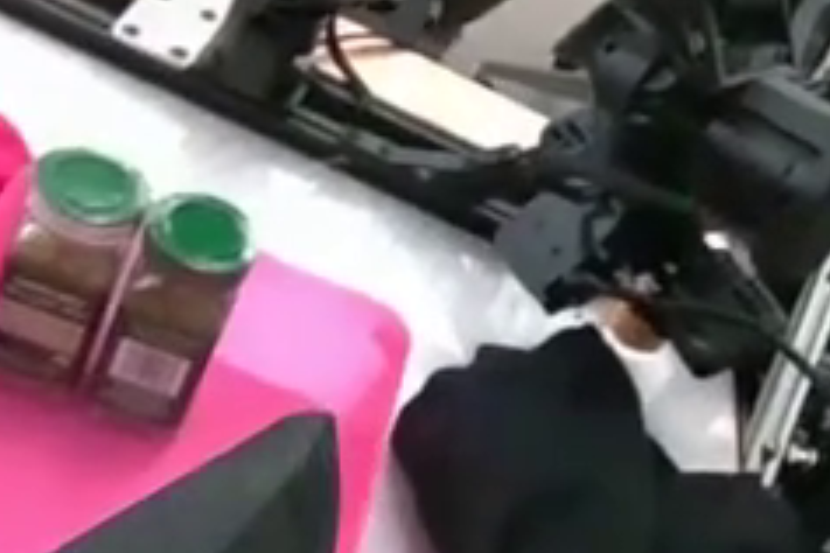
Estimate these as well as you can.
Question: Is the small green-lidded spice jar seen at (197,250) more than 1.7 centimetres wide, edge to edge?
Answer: yes

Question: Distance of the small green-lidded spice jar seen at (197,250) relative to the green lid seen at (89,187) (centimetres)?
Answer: 4.8 centimetres

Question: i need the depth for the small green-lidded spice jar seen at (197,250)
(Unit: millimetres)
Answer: 444 millimetres

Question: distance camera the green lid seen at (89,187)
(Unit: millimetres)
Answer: 439 millimetres

